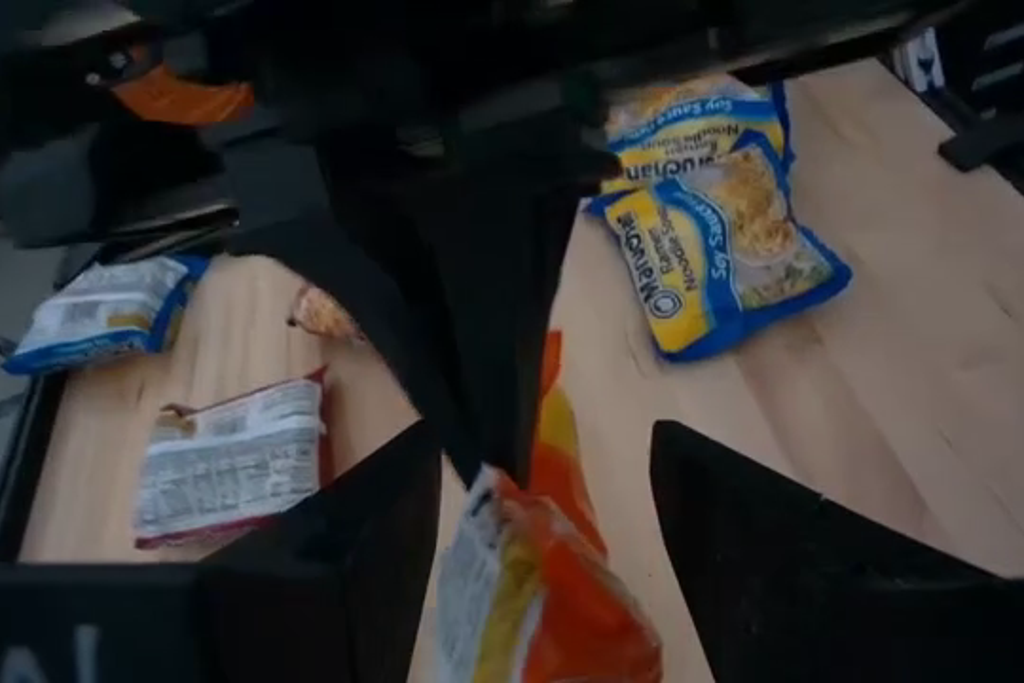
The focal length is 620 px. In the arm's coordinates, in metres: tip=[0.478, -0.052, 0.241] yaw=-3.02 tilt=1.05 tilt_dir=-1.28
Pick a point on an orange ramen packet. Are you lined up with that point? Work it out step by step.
Orange ramen packet: pixel (537, 596)
Going straight down, the gripper lands: below the picture
Error right in the picture ≈ -0.007 m
Error up in the picture ≈ -0.019 m (measured in the arm's xy plane; from this camera angle, the point appears above the landing spot)
Picture right, in the arm's axes = (cos(yaw), sin(yaw)) = (cos(-3.02), sin(-3.02)) = (-0.993, -0.121)
Picture up, in the arm's axes = (-sin(yaw), cos(yaw)) = (0.121, -0.993)
Move = error right · picture right + error up · picture up = -0.007 · (-0.993, -0.121) + (-0.019) · (0.121, -0.993) = (0.005, 0.020) m
New position = tip + move = (0.478, -0.052) + (0.005, 0.020) = (0.483, -0.032) m
Distance to move = √(0.005² + 0.020²) = 0.021 m
Lined up (within 0.02 m)? 0.021 ≥ 0.02, so no
